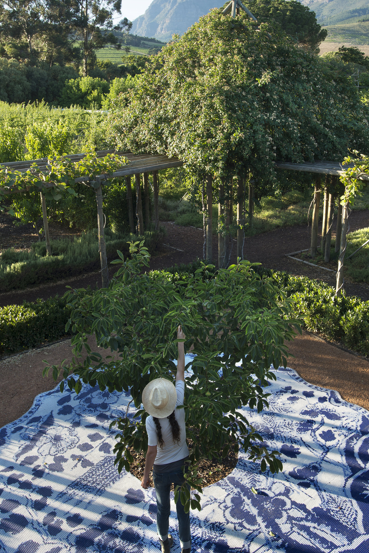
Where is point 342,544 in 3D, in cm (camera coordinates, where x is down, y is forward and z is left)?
(243, 432, -144)

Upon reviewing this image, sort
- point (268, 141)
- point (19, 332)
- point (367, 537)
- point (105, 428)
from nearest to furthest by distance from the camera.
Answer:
point (367, 537) < point (105, 428) < point (19, 332) < point (268, 141)

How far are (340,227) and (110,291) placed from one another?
929 centimetres

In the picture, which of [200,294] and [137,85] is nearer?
[200,294]

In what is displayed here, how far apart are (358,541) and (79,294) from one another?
3657mm

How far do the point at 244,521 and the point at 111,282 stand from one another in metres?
2.71

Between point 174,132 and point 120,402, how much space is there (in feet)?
23.7

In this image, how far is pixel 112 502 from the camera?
15.8 ft

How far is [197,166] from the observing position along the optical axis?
10394 mm

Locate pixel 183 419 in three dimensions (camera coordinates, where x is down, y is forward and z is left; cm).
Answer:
(111, 367, 0)

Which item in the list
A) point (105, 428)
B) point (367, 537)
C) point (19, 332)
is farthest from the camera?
point (19, 332)

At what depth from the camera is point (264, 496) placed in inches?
191

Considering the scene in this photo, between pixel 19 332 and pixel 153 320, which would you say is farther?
pixel 19 332

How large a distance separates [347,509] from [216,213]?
13369 mm

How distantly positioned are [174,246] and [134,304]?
9409 millimetres

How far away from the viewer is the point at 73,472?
206 inches

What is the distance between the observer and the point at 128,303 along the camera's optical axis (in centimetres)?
459

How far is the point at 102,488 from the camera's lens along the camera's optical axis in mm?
5001

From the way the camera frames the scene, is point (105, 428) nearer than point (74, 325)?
No

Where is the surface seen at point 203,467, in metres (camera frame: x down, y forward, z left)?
(2.12, 5.29, -0.21)

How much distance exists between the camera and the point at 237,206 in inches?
450

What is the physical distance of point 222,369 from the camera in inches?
180

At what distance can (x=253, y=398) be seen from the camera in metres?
4.30
